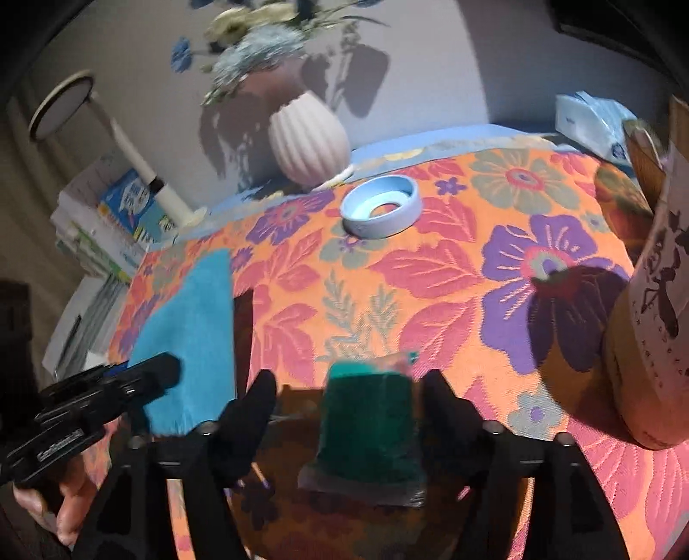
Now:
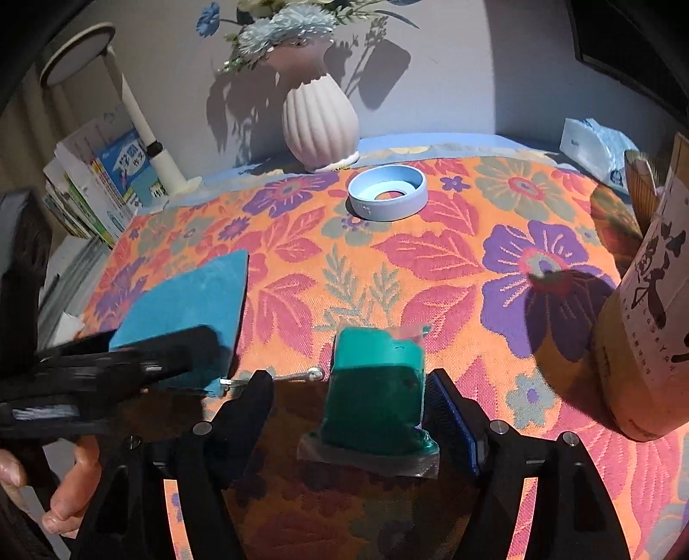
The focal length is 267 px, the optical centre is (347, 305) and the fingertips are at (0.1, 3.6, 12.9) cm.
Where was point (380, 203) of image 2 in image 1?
[372, 220]
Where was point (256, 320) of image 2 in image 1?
[263, 353]
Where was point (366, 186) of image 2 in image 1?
[360, 202]
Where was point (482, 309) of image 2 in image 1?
[482, 325]
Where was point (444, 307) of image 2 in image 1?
[441, 327]
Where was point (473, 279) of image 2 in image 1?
[472, 291]
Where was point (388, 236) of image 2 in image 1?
[384, 254]
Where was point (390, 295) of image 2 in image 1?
[387, 318]
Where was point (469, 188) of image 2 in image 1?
[465, 189]
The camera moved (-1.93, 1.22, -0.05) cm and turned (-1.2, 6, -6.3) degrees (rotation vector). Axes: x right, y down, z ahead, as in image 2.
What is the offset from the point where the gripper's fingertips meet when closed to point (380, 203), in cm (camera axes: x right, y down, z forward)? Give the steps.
In image 1: (372, 220)
Lens distortion: small
Corrected for the turn = (372, 220) rotated by (1.2, -6, 6.3) degrees = (354, 216)
Parallax in x = 354 - 380 = -26 px
Pixels from centre = 354 - 347 = 7 px
Depth = (focal length · move right - pixels from centre · move ahead) / parallax = (267 · (-1.93) - 7 · (-0.05)) / (-26) = (-515.31 - (-0.35)) / (-26) = -514.96 / (-26) = 19.8 cm
Right of the camera ≈ 2.6 cm
Down from the camera ≈ -8.1 cm
From the fingertips = (right, down, depth) - fingertips = (2.6, -8.1, 19.8) - (0.1, 3.6, 12.9) = (2.5, -11.7, 6.9) cm
Would closing now pinch that exact spot? no
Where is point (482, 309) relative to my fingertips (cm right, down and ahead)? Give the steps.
In image 1: (482, 325)
Lens distortion: small
Corrected for the turn = (482, 325) rotated by (1.2, -6, 6.3) degrees = (446, 331)
Parallax in x = 446 - 482 = -36 px
Pixels from centre = 446 - 347 = 99 px
Depth = (focal length · move right - pixels from centre · move ahead) / parallax = (267 · (-1.93) - 99 · (-0.05)) / (-36) = (-515.31 - (-4.95)) / (-36) = -510.36 / (-36) = 14.2 cm
Right of the camera ≈ 7.9 cm
Down from the camera ≈ 0.2 cm
From the fingertips = (right, down, depth) - fingertips = (7.9, 0.2, 14.2) - (0.1, 3.6, 12.9) = (7.8, -3.4, 1.3) cm
Would closing now pinch that exact spot? no
